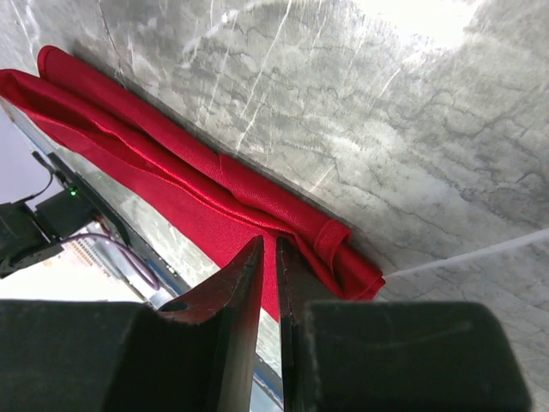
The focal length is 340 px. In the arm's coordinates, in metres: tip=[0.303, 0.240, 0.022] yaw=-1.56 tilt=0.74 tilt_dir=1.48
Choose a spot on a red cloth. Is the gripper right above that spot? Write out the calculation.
Red cloth: at (220, 203)
Going straight down, the gripper lands at: (273, 242)
Error right in the image ≈ -0.027 m
Error up in the image ≈ 0.010 m
Image right, in the arm's axes = (cos(yaw), sin(yaw)) = (cos(-1.56), sin(-1.56)) = (0.011, -1.000)
Image up, in the arm's axes = (-sin(yaw), cos(yaw)) = (1.000, 0.011)
Move = error right * image right + error up * image up = -0.027 * (0.011, -1.000) + 0.010 * (1.000, 0.011) = (0.010, 0.027) m
New position = tip + move = (0.303, 0.240) + (0.010, 0.027) = (0.313, 0.267) m
Distance to move = sqrt(0.010^2 + 0.027^2) = 0.029 m
Lined up (within 0.02 m)? 0.029 >= 0.02, so no
